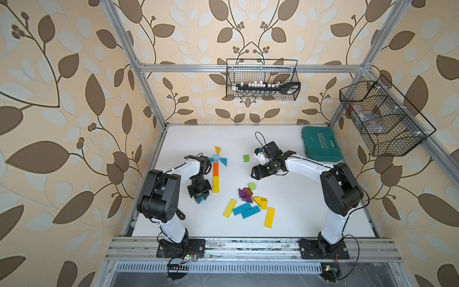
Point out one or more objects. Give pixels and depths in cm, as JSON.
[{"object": "green plastic tool case", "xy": [321, 144], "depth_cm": 105.6}, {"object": "aluminium front rail", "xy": [372, 250], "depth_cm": 76.0}]
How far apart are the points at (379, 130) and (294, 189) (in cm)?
45.5
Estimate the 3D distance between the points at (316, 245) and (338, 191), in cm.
39.2
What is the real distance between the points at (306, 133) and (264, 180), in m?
0.476
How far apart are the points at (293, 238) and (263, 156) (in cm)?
38.6
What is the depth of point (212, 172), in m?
0.990
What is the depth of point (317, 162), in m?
0.586
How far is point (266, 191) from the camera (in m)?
0.921
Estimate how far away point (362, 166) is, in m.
0.972
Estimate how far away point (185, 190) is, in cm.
81.9
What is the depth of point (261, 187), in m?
0.924
